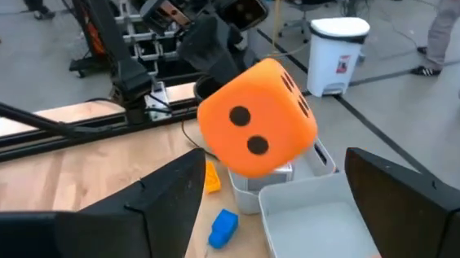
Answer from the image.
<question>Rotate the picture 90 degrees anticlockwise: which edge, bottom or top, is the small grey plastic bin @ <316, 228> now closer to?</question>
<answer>top</answer>
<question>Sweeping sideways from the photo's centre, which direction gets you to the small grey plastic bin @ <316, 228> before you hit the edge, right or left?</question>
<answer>right</answer>
